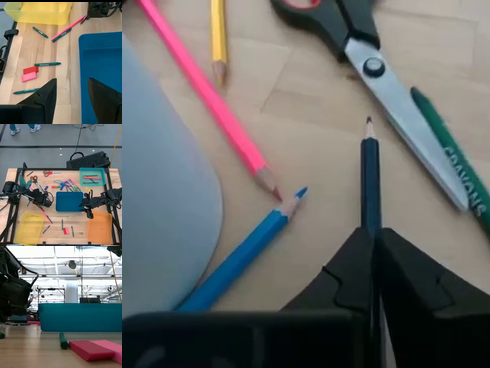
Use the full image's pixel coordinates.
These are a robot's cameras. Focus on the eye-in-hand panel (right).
the pink pencil at <209, 92> lateral offset from jaws = 0.076 meters left
fingertip approach offset of the green crayon at <471, 189> = 0.027 meters
end effector to the light blue pencil at <245, 251> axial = 0.010 meters
